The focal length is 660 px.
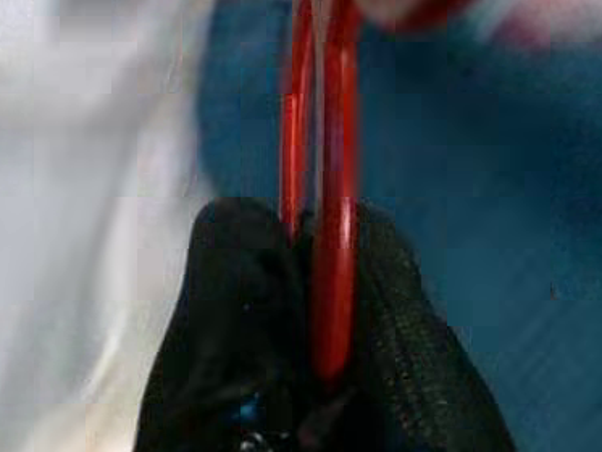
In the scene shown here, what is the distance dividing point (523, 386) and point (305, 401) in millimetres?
138

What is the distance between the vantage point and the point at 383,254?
76 mm

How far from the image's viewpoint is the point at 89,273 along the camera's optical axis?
0.756 ft

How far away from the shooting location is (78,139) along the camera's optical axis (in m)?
0.237

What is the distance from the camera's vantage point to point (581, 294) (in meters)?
0.202

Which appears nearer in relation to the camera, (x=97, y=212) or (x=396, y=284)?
(x=396, y=284)

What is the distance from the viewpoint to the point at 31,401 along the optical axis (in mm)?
207

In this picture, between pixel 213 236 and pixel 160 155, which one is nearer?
pixel 213 236

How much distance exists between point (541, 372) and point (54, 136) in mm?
178

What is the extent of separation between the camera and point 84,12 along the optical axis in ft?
0.740

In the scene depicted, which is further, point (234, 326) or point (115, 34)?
point (115, 34)

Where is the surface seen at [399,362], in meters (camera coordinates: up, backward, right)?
(-0.013, -0.064, 0.009)

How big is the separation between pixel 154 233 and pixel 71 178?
4.3cm

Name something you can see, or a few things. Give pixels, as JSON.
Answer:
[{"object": "red hanger", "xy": [325, 89]}]

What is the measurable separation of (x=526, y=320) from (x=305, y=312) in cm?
13.9

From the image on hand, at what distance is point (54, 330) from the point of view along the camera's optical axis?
218mm

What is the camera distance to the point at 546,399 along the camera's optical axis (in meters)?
0.189

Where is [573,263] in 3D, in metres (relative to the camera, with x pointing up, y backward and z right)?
(-0.011, -0.204, 0.080)
